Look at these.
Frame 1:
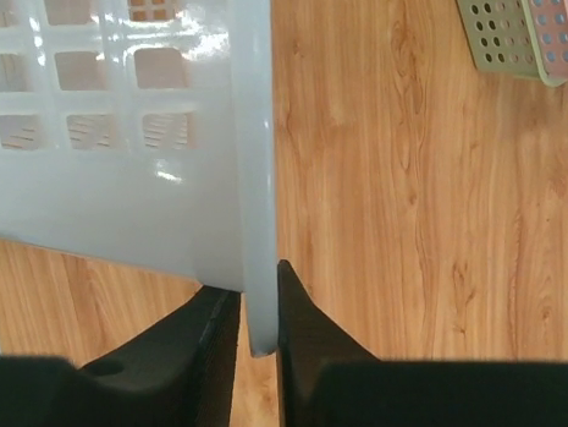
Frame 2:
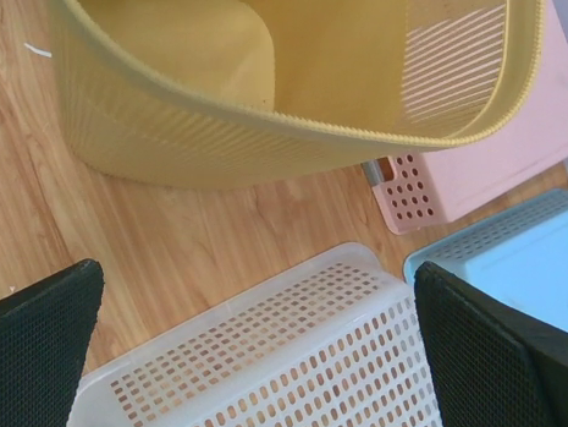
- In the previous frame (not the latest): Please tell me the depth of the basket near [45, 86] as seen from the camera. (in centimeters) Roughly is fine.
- It's about 12 centimeters away.
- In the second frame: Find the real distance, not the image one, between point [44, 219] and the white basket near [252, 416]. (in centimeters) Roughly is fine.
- It comes to 23 centimeters.
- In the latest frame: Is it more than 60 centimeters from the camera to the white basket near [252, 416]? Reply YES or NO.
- NO.
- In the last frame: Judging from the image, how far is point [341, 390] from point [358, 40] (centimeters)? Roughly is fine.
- About 28 centimeters.
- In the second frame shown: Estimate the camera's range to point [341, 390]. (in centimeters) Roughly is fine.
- It's 43 centimeters away.
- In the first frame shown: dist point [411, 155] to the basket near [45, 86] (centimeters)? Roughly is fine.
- Approximately 40 centimeters.
